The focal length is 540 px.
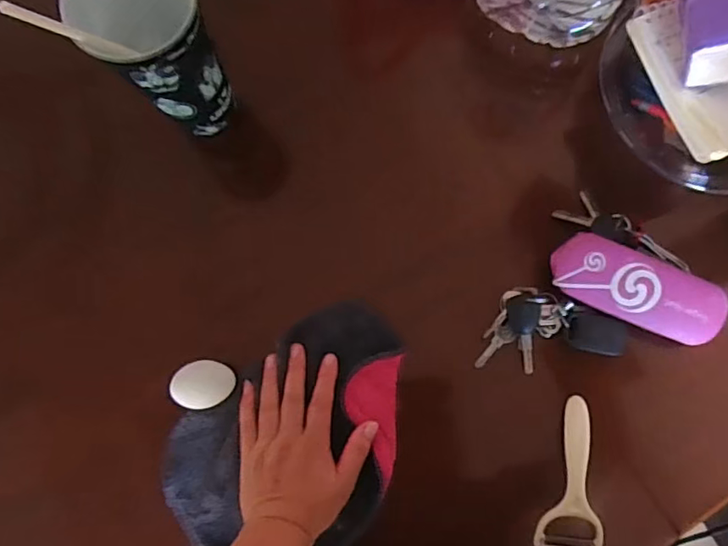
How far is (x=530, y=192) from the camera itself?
840mm

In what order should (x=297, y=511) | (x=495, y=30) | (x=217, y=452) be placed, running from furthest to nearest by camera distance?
(x=495, y=30) > (x=217, y=452) > (x=297, y=511)

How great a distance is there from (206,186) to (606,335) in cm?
44.3

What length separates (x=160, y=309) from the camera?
1.887ft

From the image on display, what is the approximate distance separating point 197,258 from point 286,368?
0.18m

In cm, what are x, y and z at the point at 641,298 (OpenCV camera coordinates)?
(24.7, 2.2, 45.9)

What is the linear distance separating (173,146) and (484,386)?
2.019 ft

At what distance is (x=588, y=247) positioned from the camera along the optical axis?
471mm

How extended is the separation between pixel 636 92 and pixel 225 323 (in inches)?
19.22

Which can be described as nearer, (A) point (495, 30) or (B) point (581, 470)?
(B) point (581, 470)

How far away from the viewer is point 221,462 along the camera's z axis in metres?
0.49

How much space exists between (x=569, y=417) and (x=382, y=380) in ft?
0.57

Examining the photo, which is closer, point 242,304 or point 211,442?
point 211,442

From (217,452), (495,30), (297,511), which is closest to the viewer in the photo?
(297,511)

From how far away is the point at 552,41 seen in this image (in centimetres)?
55.8

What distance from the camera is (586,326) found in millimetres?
486

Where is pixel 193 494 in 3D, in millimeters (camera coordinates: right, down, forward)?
(-147, 195, 489)

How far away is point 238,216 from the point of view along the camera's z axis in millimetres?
646

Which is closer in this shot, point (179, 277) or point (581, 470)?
point (581, 470)

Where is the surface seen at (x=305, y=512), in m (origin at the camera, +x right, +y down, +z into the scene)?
(-0.047, 0.196, 0.444)

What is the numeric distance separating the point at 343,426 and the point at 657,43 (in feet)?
1.38

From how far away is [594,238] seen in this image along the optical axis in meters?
0.47

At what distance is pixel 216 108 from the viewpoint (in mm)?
532
